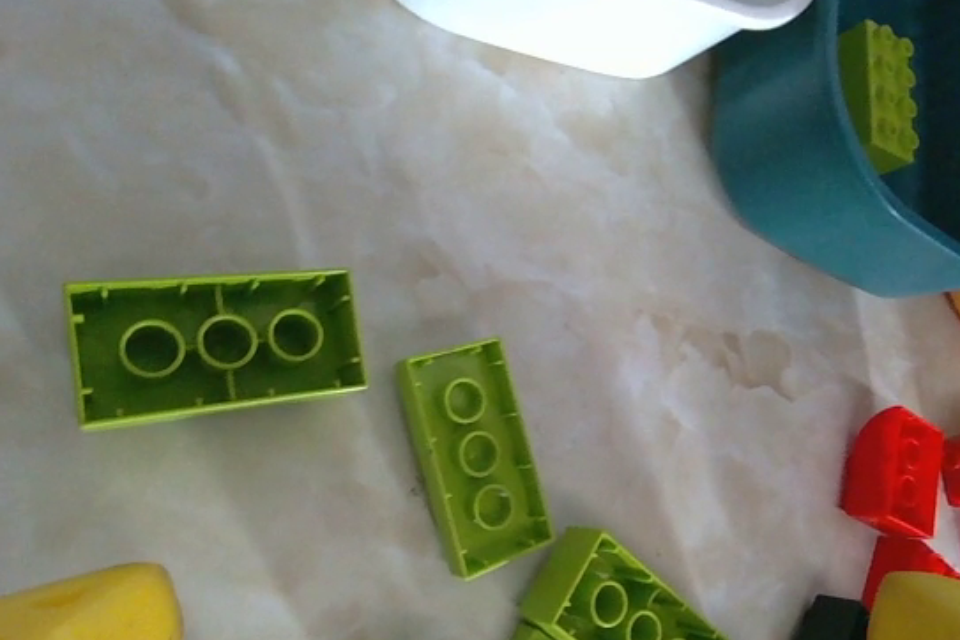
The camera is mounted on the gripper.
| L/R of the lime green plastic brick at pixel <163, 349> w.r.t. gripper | left |
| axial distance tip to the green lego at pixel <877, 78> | 27.4 cm |
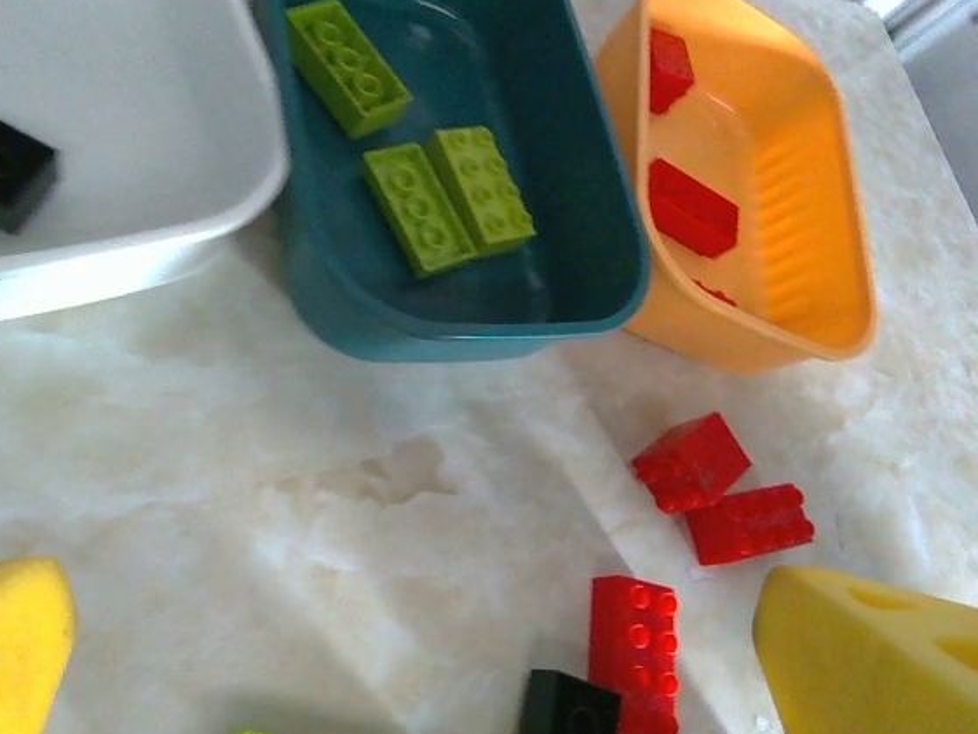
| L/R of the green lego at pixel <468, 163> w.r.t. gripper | right |
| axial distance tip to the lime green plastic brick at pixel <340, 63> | 28.3 cm |
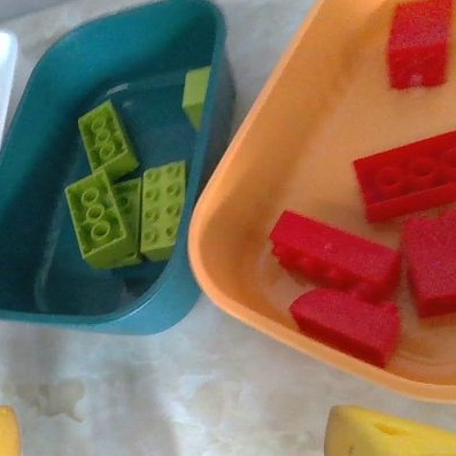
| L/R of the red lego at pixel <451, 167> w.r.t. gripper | right |
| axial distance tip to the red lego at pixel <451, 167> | 15.7 cm |
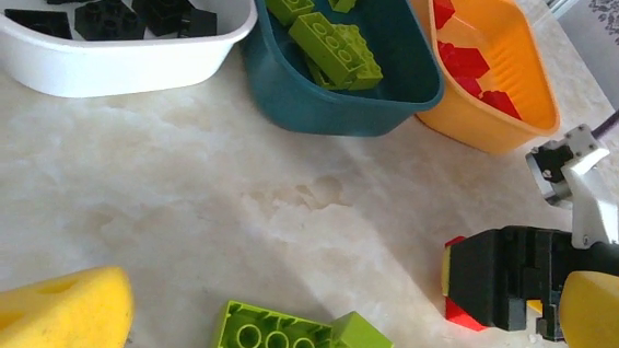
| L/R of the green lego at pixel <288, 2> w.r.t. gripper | left |
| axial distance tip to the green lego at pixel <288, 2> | 33.0 cm |
